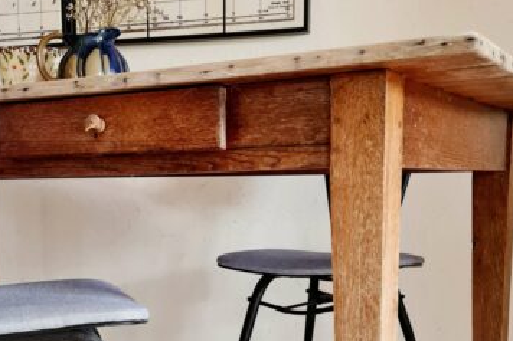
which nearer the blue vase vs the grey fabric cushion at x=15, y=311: the grey fabric cushion
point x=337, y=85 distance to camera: 1.42m
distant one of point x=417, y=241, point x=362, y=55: point x=417, y=241
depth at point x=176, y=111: 1.52m
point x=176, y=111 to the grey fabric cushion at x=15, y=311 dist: 0.33m
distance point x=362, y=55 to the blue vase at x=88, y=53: 0.68m
